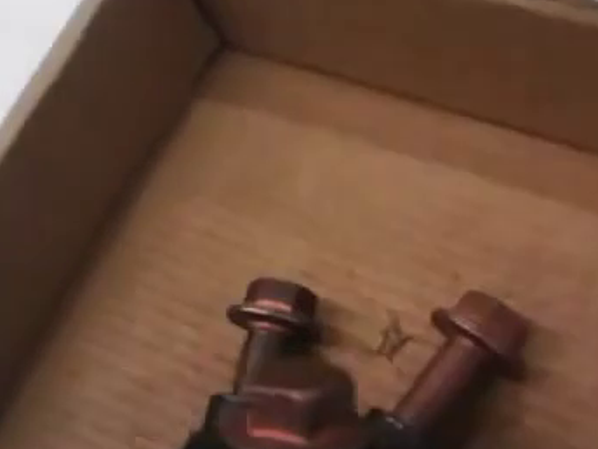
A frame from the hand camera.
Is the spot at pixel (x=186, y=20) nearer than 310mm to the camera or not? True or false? true
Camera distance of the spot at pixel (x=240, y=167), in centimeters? 21.4cm
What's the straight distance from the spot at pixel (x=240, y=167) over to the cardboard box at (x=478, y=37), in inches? 2.6in
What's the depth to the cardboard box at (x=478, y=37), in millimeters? 179mm
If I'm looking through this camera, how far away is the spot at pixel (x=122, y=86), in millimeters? 203mm
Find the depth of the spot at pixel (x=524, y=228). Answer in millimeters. 191mm
